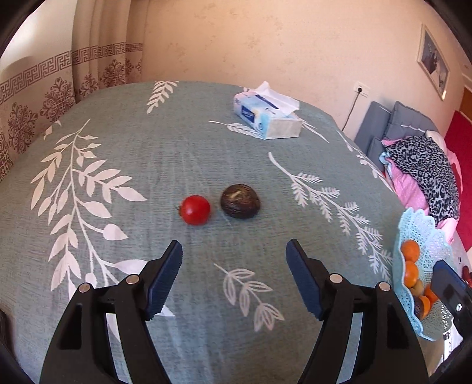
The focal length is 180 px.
Measured point to point, the tissue box at (262, 115) and the red tomato at (194, 209) are 8.5 inches apart.
The distance from the camera to the tissue box at (262, 115) comes out to 11.4 inches.
The red tomato at (194, 209) has a width of 1.1 inches.
The width of the dark brown round fruit at (239, 201) is 1.6 inches.
